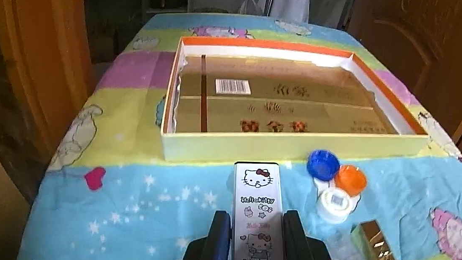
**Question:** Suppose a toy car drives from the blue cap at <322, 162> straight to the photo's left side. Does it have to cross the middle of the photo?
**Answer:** yes

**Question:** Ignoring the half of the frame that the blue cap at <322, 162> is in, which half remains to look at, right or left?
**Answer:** left

